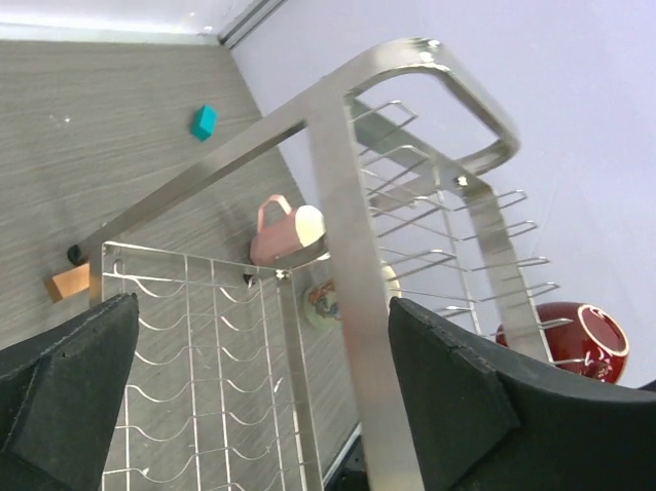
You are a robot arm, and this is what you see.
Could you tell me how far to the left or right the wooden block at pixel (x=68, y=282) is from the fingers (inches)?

8.0 in left.

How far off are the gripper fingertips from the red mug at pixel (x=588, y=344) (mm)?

The red mug at pixel (x=588, y=344) is 402 mm away.

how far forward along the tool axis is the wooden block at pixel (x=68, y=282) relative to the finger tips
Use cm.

18.3 cm or so.

